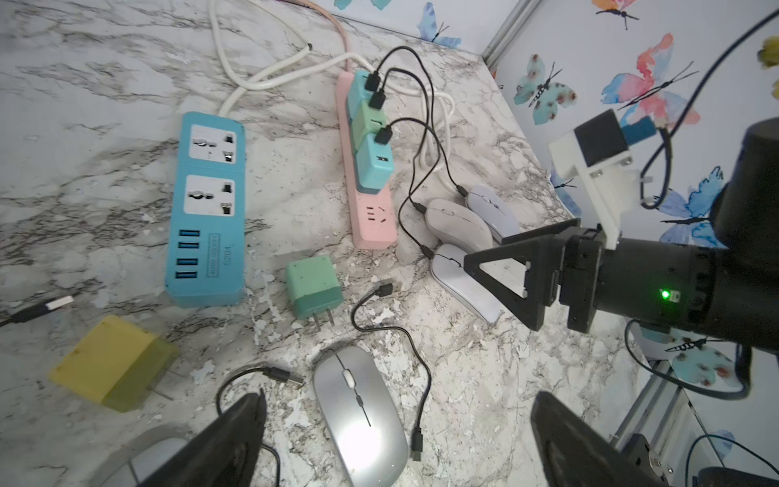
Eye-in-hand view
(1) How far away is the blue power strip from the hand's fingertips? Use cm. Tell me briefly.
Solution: Approximately 20.9 centimeters.
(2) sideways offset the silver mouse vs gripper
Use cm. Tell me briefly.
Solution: My estimate is 2.5 centimeters to the left.
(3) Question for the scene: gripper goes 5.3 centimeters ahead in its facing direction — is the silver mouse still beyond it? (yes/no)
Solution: yes
